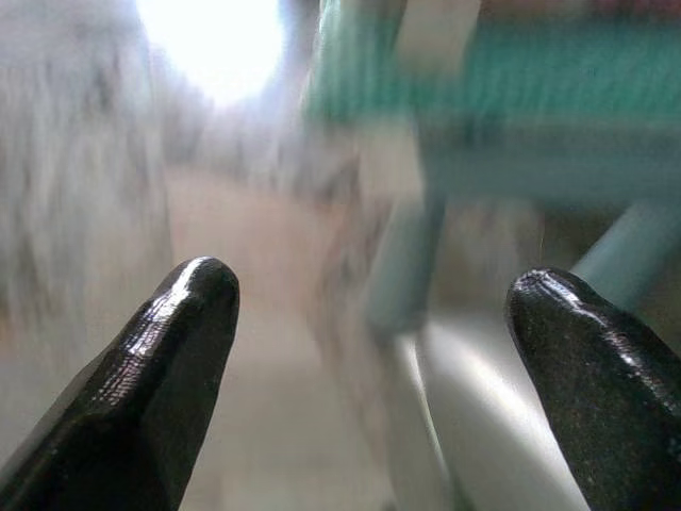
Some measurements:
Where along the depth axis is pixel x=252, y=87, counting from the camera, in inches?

About 37.8 in.

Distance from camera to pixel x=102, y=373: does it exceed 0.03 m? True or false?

True.

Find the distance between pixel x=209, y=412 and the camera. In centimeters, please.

About 8.5 cm.

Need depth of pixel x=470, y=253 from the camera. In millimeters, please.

About 746 mm.

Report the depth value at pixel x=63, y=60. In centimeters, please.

About 103.5 cm.

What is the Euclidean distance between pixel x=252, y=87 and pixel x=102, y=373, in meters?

About 0.992 m.

